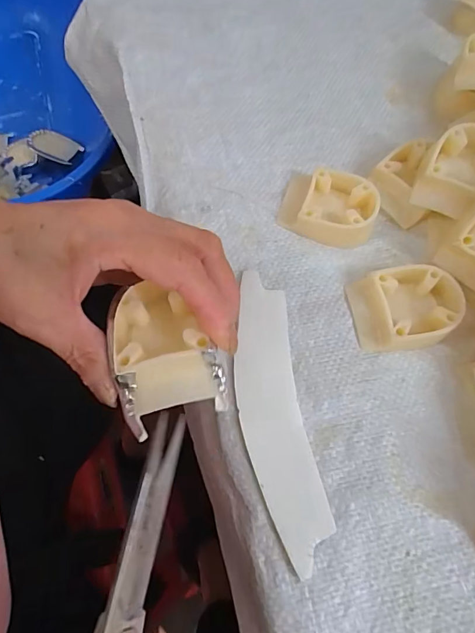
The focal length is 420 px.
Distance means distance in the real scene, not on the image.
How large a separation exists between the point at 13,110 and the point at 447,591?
749 millimetres

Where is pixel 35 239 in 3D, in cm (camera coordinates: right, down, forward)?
(-8.2, -3.2, 16.4)

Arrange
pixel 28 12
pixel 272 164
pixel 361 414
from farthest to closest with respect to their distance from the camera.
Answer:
pixel 28 12 > pixel 272 164 > pixel 361 414

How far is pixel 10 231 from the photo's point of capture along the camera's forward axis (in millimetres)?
166

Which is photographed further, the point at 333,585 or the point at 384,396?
the point at 384,396

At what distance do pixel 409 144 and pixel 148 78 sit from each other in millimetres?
205

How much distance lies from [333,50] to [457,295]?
240 mm

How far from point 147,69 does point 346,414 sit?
29.3cm

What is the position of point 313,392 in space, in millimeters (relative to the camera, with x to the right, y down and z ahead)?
(43, 42, 244)

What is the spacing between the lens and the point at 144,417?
7.06 inches

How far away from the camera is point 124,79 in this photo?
307 millimetres

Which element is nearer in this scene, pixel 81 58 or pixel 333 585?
pixel 333 585

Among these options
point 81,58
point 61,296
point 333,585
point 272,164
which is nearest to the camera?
point 61,296

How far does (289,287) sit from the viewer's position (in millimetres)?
264

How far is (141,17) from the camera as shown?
329 mm

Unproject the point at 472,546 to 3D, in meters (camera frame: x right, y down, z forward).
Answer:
(0.118, 0.114, 0.225)

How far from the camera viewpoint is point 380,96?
32.8 cm

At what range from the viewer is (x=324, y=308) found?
10.33 inches

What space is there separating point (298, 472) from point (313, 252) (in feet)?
0.441

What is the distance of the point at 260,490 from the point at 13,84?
71.3cm

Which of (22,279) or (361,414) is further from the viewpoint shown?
(361,414)

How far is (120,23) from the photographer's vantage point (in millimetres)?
325

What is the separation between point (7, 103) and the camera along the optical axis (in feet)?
2.019
